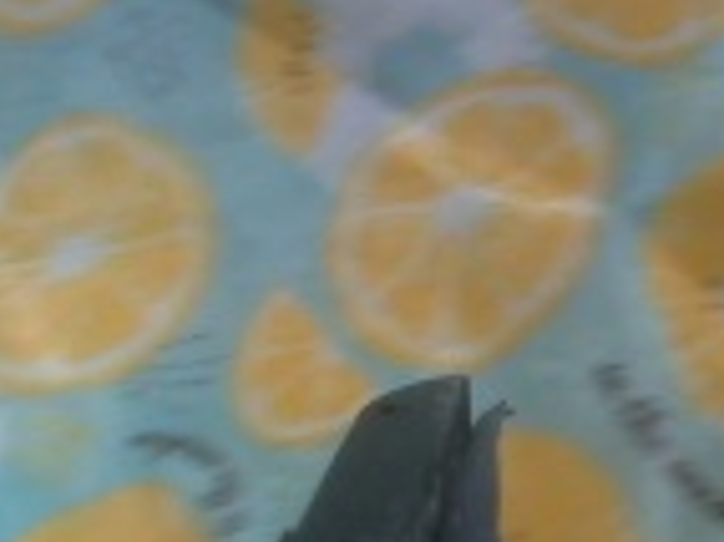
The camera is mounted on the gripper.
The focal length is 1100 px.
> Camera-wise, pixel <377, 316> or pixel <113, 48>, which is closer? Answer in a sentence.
The nearer to the camera, of pixel <377, 316> and pixel <113, 48>, is pixel <377, 316>.
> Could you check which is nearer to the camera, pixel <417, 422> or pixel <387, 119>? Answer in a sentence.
For pixel <417, 422> versus pixel <387, 119>, closer to the camera is pixel <417, 422>.
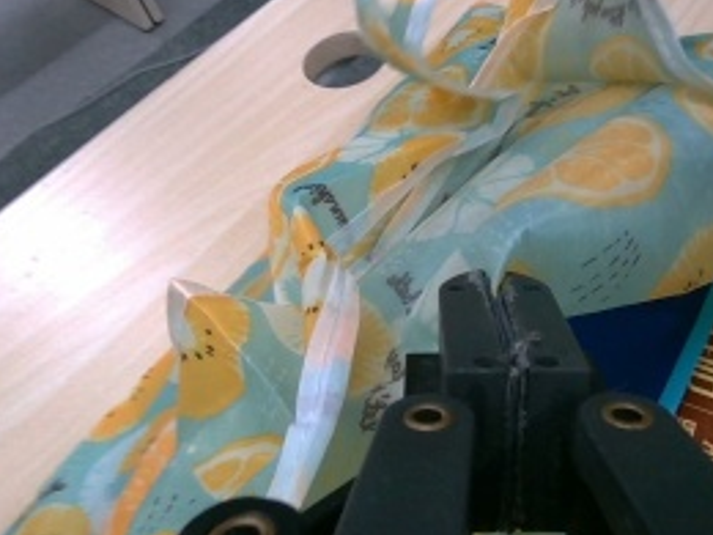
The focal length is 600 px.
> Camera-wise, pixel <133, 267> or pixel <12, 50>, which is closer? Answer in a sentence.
The nearer to the camera, of pixel <133, 267> and pixel <12, 50>, is pixel <133, 267>.
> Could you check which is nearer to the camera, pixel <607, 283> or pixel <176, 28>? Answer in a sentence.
For pixel <607, 283> versus pixel <176, 28>, closer to the camera is pixel <607, 283>.
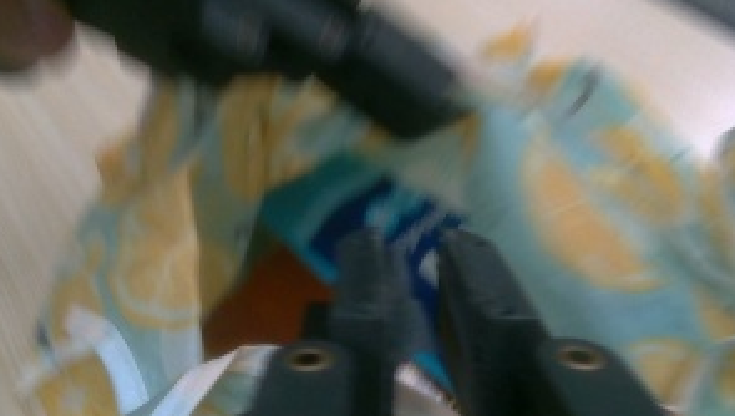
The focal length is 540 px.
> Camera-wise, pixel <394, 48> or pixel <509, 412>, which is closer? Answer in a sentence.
The nearer to the camera, of pixel <394, 48> and pixel <509, 412>, is pixel <509, 412>.
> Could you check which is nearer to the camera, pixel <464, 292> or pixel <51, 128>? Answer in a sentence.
For pixel <464, 292> versus pixel <51, 128>, closer to the camera is pixel <464, 292>.
